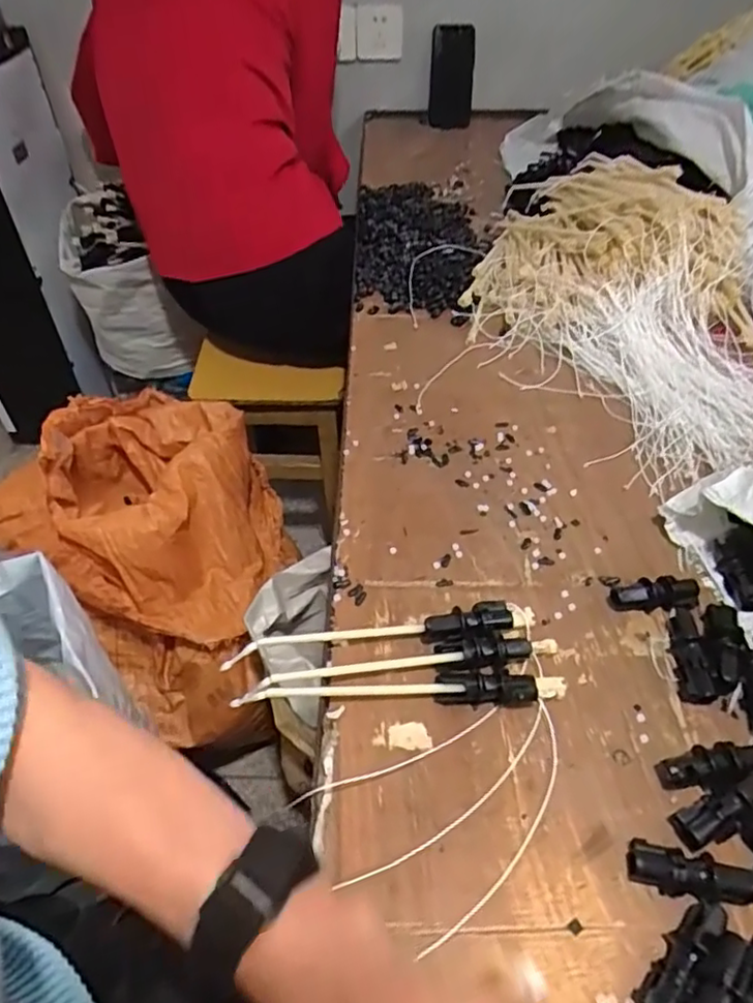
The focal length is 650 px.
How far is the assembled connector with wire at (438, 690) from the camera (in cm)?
43.9
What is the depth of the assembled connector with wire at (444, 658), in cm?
45.1
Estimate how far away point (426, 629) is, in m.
0.46
